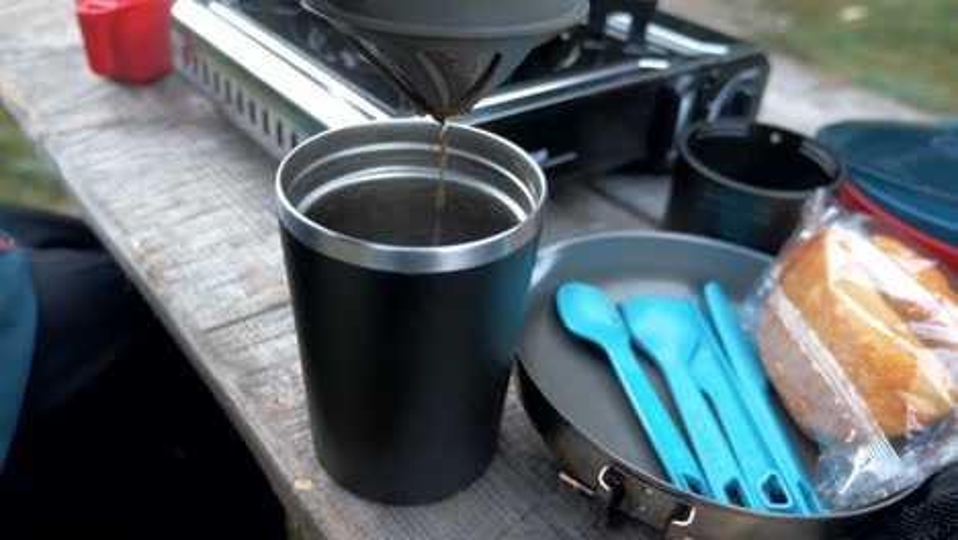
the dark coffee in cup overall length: 7.6 centimeters
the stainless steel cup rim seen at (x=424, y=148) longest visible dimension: 9.0 centimeters
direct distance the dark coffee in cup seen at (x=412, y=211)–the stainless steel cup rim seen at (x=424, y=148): 2.5 centimeters
